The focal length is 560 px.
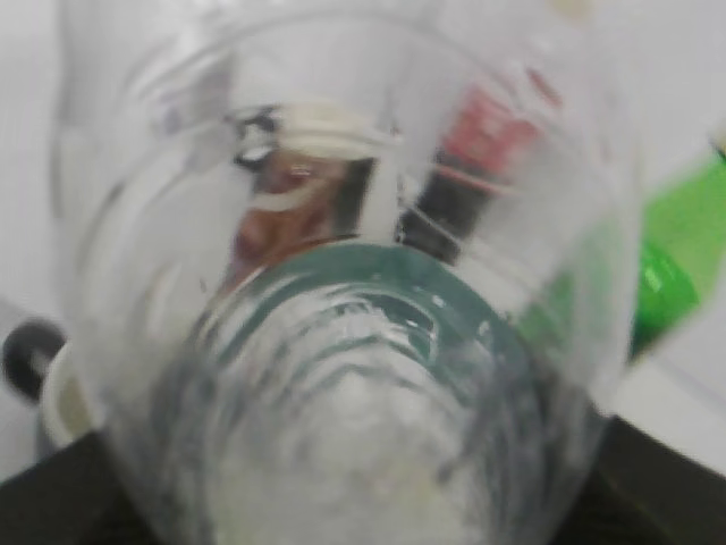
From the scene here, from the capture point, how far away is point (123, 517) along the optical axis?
6.1cm

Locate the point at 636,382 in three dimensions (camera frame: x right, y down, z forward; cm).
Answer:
(17.4, 8.4, 36.1)

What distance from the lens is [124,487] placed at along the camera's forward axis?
67 mm

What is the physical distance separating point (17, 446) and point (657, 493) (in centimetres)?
26.4

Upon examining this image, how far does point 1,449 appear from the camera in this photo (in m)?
0.241

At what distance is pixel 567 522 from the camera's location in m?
0.067

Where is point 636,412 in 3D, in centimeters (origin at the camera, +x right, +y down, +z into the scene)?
(16.5, 9.8, 34.1)

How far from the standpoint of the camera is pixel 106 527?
0.058 m

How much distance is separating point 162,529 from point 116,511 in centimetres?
1.3

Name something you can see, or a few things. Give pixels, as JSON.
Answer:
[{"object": "cestbon", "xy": [351, 374]}]

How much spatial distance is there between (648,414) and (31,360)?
0.344 m

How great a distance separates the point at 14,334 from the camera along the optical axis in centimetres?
28.1

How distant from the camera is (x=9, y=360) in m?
0.270

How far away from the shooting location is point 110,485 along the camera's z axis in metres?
0.067
